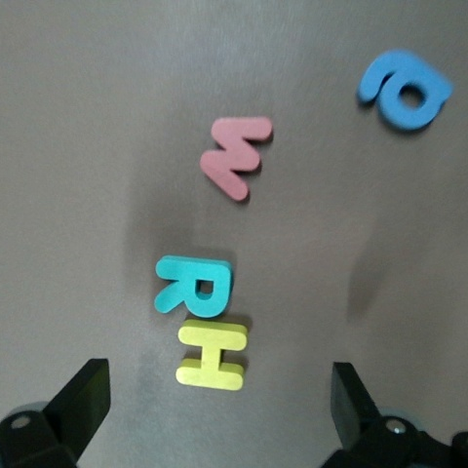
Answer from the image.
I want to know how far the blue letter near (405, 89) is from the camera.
0.153 meters.
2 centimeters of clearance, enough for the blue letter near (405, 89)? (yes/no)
No.
